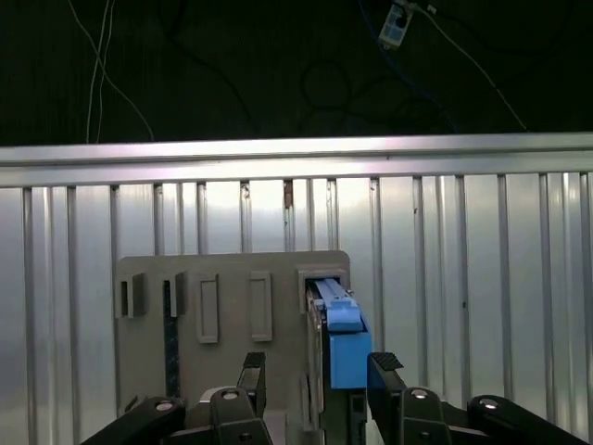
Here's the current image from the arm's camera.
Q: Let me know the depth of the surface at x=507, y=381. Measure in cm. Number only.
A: 33.8
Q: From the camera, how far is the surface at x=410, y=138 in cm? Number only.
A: 33.8
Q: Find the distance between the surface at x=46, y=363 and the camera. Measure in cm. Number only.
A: 33.1
